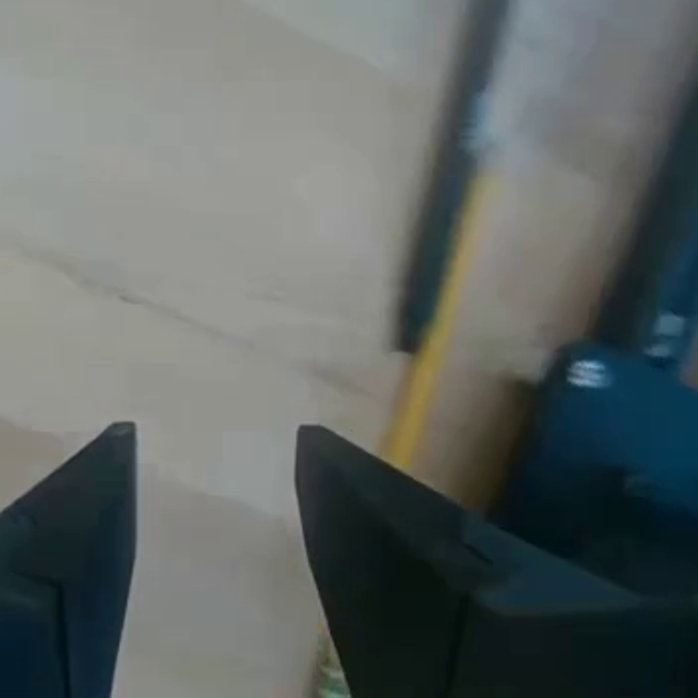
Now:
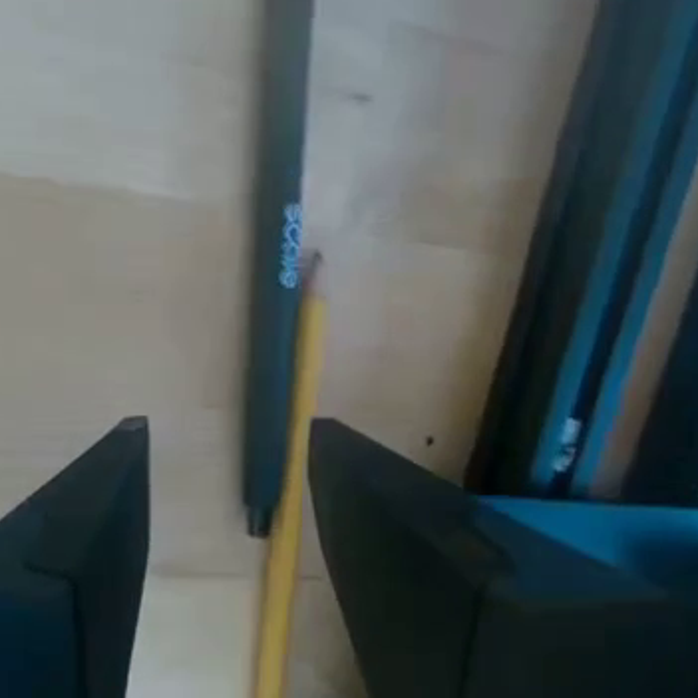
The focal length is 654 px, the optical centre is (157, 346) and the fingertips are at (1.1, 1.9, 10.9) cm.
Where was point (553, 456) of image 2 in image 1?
[654, 343]
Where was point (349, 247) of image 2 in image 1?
[512, 150]
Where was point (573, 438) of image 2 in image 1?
[677, 331]
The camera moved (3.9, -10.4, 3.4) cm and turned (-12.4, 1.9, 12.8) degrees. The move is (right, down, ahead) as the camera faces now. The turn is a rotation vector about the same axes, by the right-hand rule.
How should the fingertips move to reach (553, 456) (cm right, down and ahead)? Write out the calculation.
In image 1: (654, 343)
Lens distortion: small
With the camera's turn undone = (654, 343) rotated by (12.4, -1.9, -12.8) degrees = (612, 91)
Disparity in y = 91 − 456 = -365 px
Pixels from centre = 91 − 346 = -255 px
Depth = (focal length × move down − pixels from centre × move ahead) ÷ disparity = (654 × (-10.4) − (-255) × 3.4) ÷ (-365) = (-6801.6 − (-867)) ÷ (-365) = -5934.6 ÷ (-365) = 16.3 cm
Right of the camera = (x − centre x) × depth ÷ focal length = (553 − 157) × 16.3 ÷ 654 = 9.9 cm
Down from the camera = (y − centre y) × depth ÷ focal length = (456 − 346) × 16.3 ÷ 654 = 2.7 cm
From the fingertips = (right, down, depth) − fingertips = (9.9, 2.7, 16.3) − (1.1, 1.9, 10.9) = (8.8, 0.8, 5.4) cm
Is that point where the fingertips would close? no
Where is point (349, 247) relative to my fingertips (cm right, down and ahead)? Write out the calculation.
In image 1: (512, 150)
Lens distortion: small
With the camera's turn undone = (512, 150) rotated by (12.4, -1.9, -12.8) degrees = (448, -94)
Disparity in y = -94 − 247 = -341 px
Pixels from centre = -94 − 346 = -440 px
Depth = (focal length × move down − pixels from centre × move ahead) ÷ disparity = (654 × (-10.4) − (-440) × 3.4) ÷ (-341) = (-6801.6 − (-1496)) ÷ (-341) = -5305.6 ÷ (-341) = 15.6 cm
Right of the camera = (x − centre x) × depth ÷ focal length = (349 − 157) × 15.6 ÷ 654 = 4.6 cm
Down from the camera = (y − centre y) × depth ÷ focal length = (247 − 346) × 15.6 ÷ 654 = -2.4 cm
From the fingertips = (right, down, depth) − fingertips = (4.6, -2.4, 15.6) − (1.1, 1.9, 10.9) = (3.5, -4.3, 4.7) cm
Is that point where the fingertips would close? no
